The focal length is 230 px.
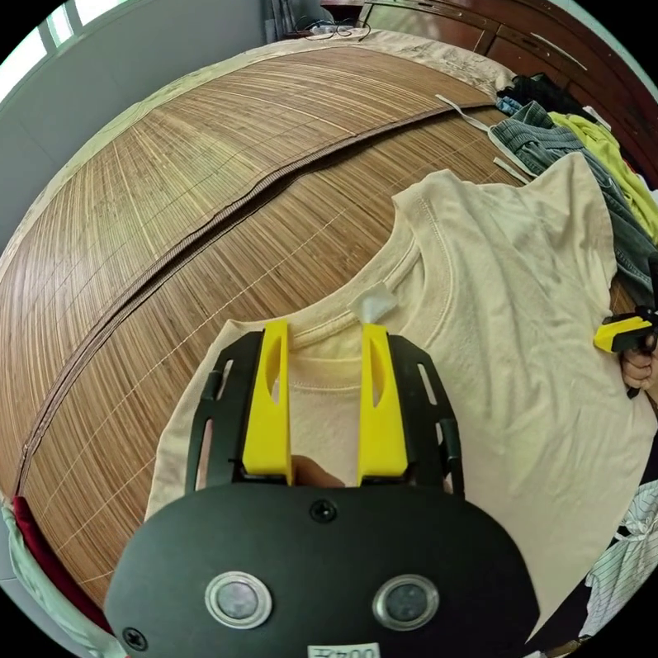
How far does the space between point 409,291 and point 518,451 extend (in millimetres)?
204

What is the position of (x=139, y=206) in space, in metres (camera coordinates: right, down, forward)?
(-0.290, -0.188, 0.255)

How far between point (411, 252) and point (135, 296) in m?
0.311

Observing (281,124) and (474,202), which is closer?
(474,202)

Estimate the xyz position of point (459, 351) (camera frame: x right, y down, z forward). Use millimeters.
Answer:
(123, 21, 199)

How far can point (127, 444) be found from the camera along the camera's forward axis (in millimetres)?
169

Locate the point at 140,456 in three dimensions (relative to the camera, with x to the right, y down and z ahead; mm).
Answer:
(-190, 130, 167)

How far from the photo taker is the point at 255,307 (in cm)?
21.1

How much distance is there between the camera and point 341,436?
18.1 centimetres

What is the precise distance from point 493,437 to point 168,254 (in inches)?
15.62

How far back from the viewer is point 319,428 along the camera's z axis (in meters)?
0.182

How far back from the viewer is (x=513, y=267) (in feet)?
0.751

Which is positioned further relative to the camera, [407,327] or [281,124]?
[281,124]

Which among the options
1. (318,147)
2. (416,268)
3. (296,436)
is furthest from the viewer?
(318,147)

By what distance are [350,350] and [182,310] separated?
6.76 inches

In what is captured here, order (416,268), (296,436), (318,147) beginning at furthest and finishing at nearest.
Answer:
(318,147) → (416,268) → (296,436)

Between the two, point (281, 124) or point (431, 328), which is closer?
point (431, 328)

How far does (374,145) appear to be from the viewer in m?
0.283

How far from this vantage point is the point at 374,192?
0.832 feet

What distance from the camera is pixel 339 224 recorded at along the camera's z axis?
0.238 m

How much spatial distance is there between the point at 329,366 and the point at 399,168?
0.926 ft

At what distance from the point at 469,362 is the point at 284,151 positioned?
35.2 cm

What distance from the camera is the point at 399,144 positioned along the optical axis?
0.288m
